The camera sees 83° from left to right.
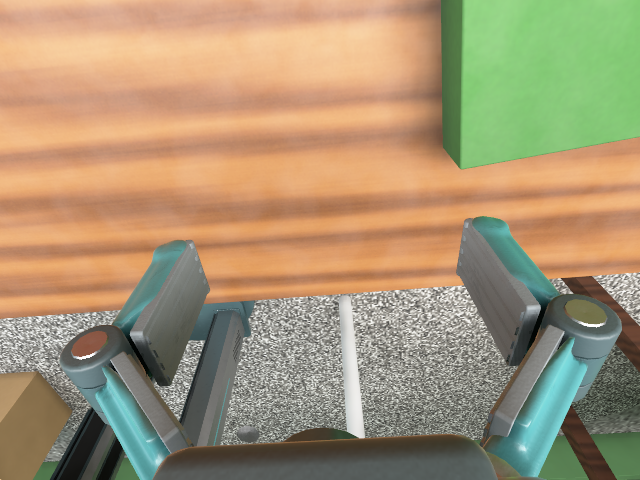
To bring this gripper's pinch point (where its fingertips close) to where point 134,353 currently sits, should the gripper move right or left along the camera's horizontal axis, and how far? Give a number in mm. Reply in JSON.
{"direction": "left", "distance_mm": 55}

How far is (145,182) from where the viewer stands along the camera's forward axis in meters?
0.34

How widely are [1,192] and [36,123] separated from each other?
0.296 ft

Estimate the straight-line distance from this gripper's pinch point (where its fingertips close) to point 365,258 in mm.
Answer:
261

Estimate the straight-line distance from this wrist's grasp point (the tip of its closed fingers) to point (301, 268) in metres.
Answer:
0.27

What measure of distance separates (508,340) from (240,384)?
6.266 feet

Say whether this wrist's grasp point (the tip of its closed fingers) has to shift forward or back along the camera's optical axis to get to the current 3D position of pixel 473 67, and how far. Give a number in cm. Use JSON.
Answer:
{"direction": "forward", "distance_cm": 10.4}

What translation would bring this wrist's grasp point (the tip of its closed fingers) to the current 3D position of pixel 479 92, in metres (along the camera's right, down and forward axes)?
(0.106, -0.107, 0.113)

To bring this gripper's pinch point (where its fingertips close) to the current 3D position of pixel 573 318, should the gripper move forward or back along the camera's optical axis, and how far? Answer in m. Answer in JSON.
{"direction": "back", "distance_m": 0.051}

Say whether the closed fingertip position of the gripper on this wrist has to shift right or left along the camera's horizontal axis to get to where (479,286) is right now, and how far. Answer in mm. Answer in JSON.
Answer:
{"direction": "right", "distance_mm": 48}

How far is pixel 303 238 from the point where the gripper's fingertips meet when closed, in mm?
243

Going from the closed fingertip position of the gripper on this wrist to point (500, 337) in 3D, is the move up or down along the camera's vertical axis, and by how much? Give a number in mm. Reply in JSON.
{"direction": "down", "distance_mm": 23}

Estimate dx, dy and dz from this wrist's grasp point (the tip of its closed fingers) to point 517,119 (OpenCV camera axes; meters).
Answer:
(0.138, -0.092, 0.124)

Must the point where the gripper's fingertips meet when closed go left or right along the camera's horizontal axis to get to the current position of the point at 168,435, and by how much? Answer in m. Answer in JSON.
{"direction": "left", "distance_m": 0.033}

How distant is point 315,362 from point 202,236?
1473 mm

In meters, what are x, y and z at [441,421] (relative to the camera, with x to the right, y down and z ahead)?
(0.675, 1.009, 2.020)

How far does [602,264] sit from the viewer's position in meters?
0.40

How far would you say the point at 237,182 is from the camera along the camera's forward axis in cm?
34.2

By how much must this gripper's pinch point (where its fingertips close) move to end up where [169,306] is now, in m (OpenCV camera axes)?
(-0.049, 0.014, -0.027)

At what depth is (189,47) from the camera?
0.28 metres
